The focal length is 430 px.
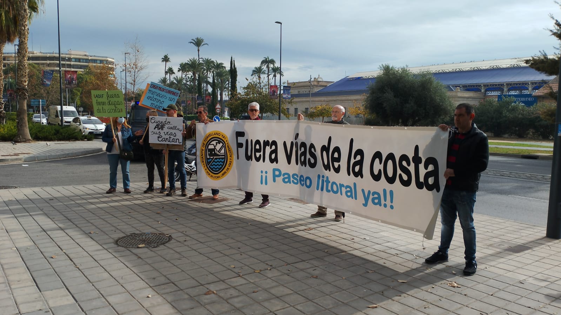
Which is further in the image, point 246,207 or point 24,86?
point 24,86

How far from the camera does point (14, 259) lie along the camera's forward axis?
5.11 meters

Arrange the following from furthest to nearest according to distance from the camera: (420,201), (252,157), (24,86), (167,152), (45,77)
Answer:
(45,77), (24,86), (167,152), (252,157), (420,201)

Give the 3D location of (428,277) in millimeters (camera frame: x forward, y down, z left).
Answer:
(4734, 1310, -1613)

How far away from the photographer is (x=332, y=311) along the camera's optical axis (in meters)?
3.87

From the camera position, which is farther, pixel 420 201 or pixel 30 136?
pixel 30 136

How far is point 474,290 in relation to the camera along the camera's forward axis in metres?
4.35

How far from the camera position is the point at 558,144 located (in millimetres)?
6172

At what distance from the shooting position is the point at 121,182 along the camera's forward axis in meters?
11.8

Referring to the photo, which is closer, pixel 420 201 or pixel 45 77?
pixel 420 201

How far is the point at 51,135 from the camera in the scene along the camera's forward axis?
25.7 metres

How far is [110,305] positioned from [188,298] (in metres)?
0.69

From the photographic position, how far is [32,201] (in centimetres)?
856

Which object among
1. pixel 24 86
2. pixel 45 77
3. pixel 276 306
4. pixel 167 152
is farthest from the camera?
pixel 45 77

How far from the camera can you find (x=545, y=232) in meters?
6.73

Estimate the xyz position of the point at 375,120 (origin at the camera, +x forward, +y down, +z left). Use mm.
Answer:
(44125, -3785, -9711)

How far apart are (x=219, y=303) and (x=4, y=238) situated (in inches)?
149

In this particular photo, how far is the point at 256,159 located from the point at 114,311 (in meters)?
4.30

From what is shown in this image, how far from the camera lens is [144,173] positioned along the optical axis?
13.7 m

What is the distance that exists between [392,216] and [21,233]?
205 inches

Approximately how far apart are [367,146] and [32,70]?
86.5 m

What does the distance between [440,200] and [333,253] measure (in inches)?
59.5

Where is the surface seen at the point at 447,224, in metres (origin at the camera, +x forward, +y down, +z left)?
(5.11, 0.79, -1.97)
